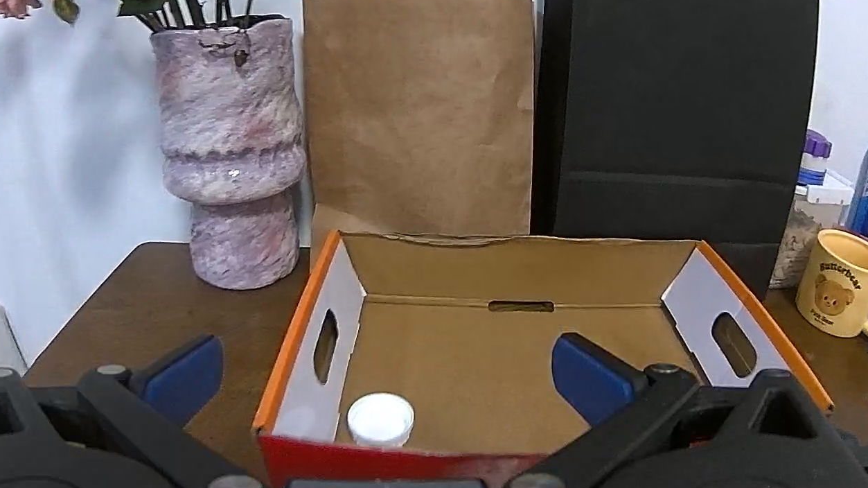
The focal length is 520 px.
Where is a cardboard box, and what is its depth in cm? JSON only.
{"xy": [451, 324], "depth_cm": 42.3}
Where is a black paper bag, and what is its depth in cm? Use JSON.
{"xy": [677, 68], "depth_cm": 36.3}
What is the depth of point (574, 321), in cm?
42.1
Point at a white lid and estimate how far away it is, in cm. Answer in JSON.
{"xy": [382, 419], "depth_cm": 30.4}
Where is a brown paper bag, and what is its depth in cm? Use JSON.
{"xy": [420, 80], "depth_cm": 43.2}
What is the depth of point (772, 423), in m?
0.074
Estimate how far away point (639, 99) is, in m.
0.376
